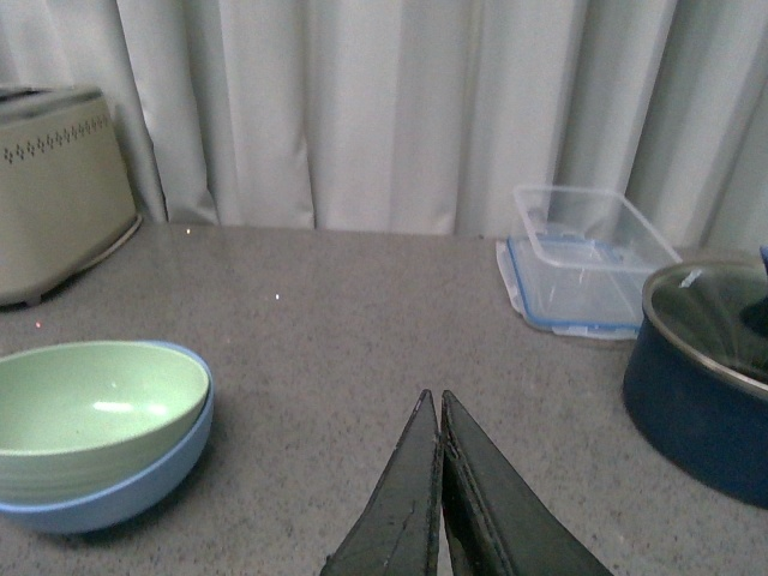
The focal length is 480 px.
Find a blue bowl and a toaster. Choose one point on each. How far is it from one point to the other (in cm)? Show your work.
Blue bowl: at (118, 503), depth ≈ 24.8 cm
Toaster: at (67, 204), depth ≈ 53.1 cm
Difference in the image plane ≈ 30.1 cm
Depth difference = 53.1 − 24.8 = 28.3 cm
Distance = √(difference in the image plane² + depth difference²) = √(30.1² + 28.3²) = 41.3 cm
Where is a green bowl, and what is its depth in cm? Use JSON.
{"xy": [91, 411], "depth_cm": 33.9}
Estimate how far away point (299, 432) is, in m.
0.353
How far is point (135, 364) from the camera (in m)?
0.347
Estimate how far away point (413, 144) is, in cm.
60.2
